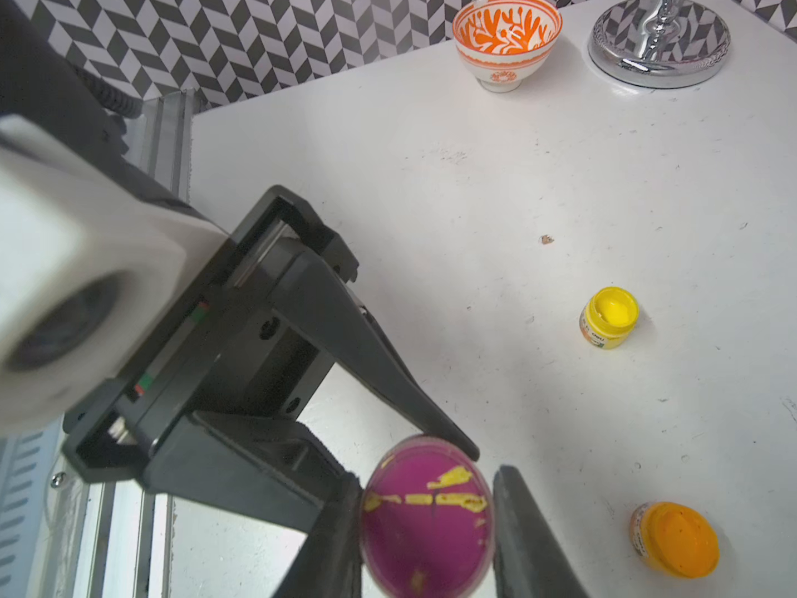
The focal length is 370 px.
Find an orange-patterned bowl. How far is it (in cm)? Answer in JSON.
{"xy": [506, 28], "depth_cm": 43.0}
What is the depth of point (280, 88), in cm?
51.3
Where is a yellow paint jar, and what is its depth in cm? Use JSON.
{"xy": [606, 320], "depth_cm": 26.6}
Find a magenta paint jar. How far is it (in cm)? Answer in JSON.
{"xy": [428, 501], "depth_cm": 9.3}
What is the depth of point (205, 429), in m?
0.104
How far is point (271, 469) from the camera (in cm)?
10.6
